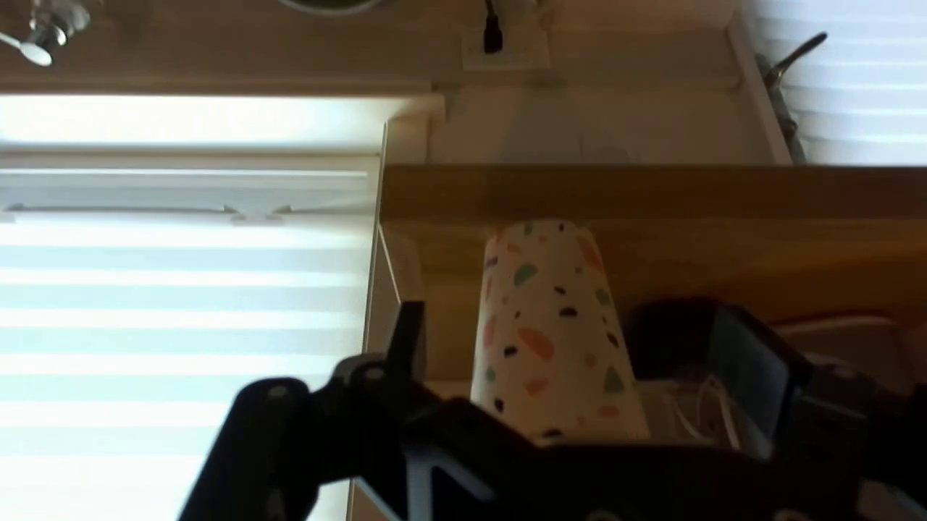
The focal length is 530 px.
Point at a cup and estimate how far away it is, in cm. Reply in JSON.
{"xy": [550, 333], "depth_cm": 22.8}
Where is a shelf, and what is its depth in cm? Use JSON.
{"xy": [652, 192], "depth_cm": 27.8}
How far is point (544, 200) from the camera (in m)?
0.275
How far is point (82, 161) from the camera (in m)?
0.772
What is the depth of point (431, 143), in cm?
71.2
